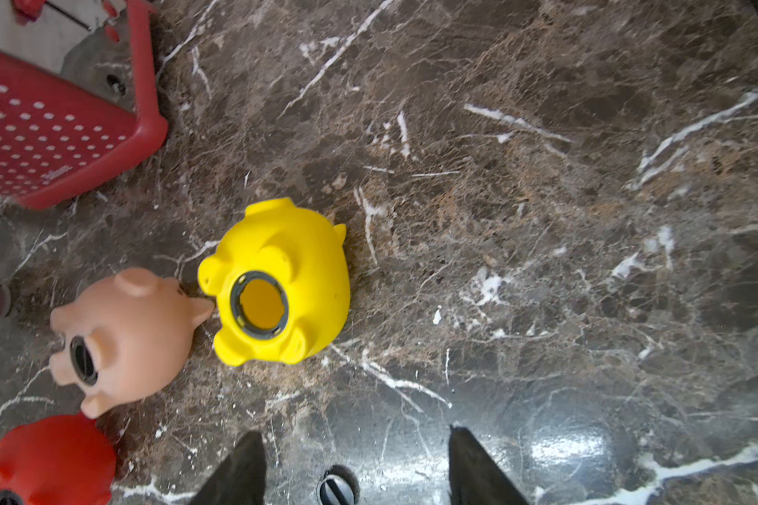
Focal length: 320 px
the loose plug seen at (337, 491) in-plane TCP correction (millimeters; count right and down as positive) = (-18, 220)
fingertips to the loose plug seen at (337, 491) along approach axis (millimeters) = 115
